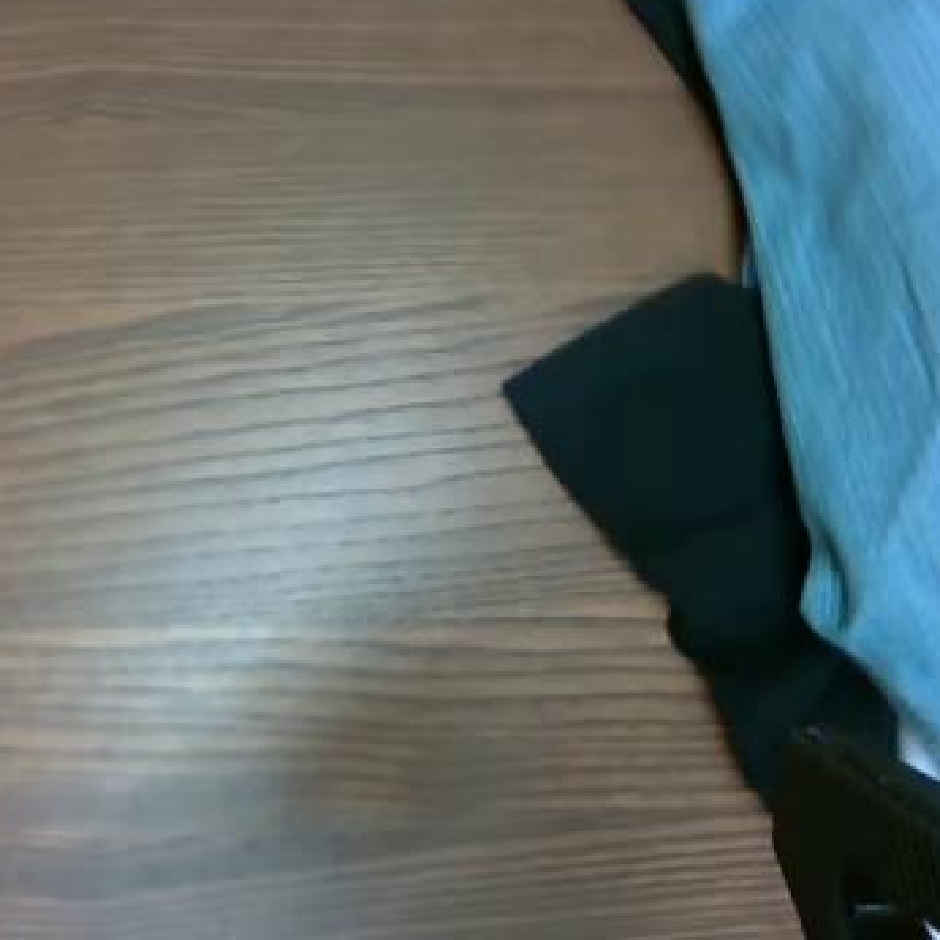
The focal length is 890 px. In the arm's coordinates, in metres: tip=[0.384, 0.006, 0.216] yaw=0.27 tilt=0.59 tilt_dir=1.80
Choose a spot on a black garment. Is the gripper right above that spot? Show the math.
Black garment: pixel (680, 479)
Where the gripper would land: (343, 645)
Gap right in the image ~ 0.120 m
Gap up in the image ~ 0.060 m
Image right, in the arm's axes = (cos(yaw), sin(yaw)) = (cos(0.27), sin(0.27)) = (0.964, 0.267)
Image up, in the arm's axes = (-sin(yaw), cos(yaw)) = (-0.267, 0.964)
Move = gap right * image right + gap up * image up = 0.120 * (0.964, 0.267) + 0.060 * (-0.267, 0.964) = (0.100, 0.090) m
Goal = tip + move = (0.384, 0.006) + (0.100, 0.090) = (0.484, 0.096) m
Distance to move = sqrt(0.100**2 + 0.090**2) = 0.135 m
Lined up (within 0.02 m)? 0.135 >= 0.02, so no
